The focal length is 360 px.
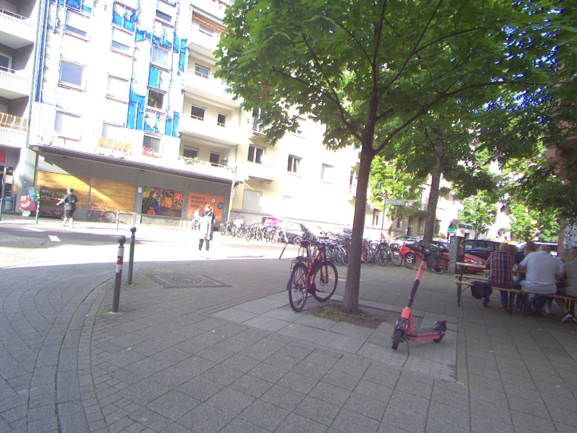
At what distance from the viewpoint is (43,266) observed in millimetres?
7029

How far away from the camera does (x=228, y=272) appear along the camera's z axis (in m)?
8.46

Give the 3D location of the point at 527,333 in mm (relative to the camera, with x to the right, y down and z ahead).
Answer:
(3626, 1717, 5480)

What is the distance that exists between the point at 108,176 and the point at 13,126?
16.7 ft

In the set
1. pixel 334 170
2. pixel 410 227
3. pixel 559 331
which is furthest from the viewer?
pixel 410 227

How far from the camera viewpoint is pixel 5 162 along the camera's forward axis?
18.9 metres

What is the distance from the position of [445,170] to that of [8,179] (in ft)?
74.0

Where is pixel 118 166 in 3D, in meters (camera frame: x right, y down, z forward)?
(-10.44, -2.96, 21.51)

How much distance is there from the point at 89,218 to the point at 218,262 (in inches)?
558

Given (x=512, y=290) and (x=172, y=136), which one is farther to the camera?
(x=172, y=136)

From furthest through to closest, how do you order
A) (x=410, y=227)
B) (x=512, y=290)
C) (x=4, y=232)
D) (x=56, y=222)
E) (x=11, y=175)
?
(x=410, y=227) > (x=11, y=175) > (x=56, y=222) > (x=4, y=232) > (x=512, y=290)

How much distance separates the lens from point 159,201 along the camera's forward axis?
23.2 m

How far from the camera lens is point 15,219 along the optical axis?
16.0 metres

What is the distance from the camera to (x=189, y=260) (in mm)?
10093

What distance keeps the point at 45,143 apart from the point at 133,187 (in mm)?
5127

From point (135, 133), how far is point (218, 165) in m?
6.90

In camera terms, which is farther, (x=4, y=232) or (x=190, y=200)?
(x=190, y=200)

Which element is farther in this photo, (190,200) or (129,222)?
(190,200)

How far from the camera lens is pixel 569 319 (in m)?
6.55

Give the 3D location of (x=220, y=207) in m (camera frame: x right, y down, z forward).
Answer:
(-5.06, -0.62, 26.07)

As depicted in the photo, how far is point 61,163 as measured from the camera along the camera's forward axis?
19.6 m

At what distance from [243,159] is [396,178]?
1351 cm

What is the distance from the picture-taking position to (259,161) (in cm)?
2903
